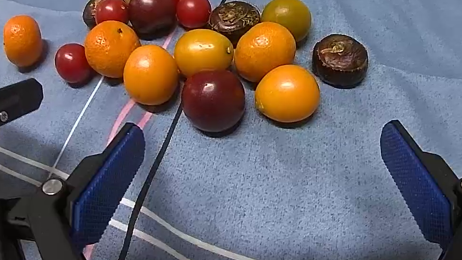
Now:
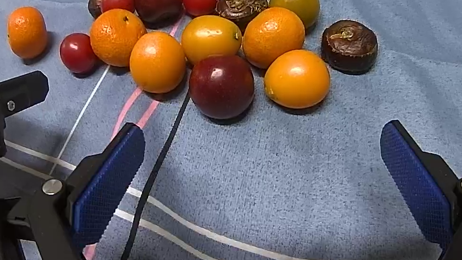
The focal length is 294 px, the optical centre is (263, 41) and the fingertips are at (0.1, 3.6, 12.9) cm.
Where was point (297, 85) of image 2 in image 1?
[287, 99]
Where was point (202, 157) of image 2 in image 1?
[194, 169]
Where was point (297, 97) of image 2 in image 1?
[287, 111]
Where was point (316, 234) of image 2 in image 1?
[303, 245]
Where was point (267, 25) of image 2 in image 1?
[258, 40]
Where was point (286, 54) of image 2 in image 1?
[276, 68]
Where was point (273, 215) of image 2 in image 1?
[262, 226]
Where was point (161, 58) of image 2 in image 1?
[154, 71]
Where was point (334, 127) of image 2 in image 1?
[323, 141]
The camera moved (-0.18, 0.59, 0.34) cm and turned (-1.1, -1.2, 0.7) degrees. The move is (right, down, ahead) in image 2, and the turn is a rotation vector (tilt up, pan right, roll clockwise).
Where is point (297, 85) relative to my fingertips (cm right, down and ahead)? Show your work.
Match in image 1: (287, 99)
Lens distortion: small
Without the rotation = (287, 99) rotated by (1.1, 1.2, -0.7) degrees = (294, 93)
Parallax in y = 93 - 85 = 8 px, too small to triangulate
Estimated depth ≈ 16.4 cm
Right of the camera = (x - centre x) × depth / focal length = (297 - 263) × 16.4 / 294 = 1.9 cm
Down from the camera = (y - centre y) × depth / focal length = (85 - 41) × 16.4 / 294 = 2.5 cm
From the fingertips = (right, down, depth) - fingertips = (1.9, 2.5, 16.4) - (0.1, 3.6, 12.9) = (1.8, -1.1, 3.5) cm
Would the fingertips close on that exact spot? no
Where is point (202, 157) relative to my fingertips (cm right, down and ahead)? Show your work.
Match in image 1: (194, 169)
Lens distortion: too large to triangulate
Estimated depth ≈ 15.5 cm
Right of the camera ≈ -3.5 cm
Down from the camera ≈ 6.6 cm
From the fingertips = (right, down, depth) - fingertips = (-3.5, 6.6, 15.5) - (0.1, 3.6, 12.9) = (-3.6, 3.0, 2.6) cm
Would the fingertips close on that exact spot? no
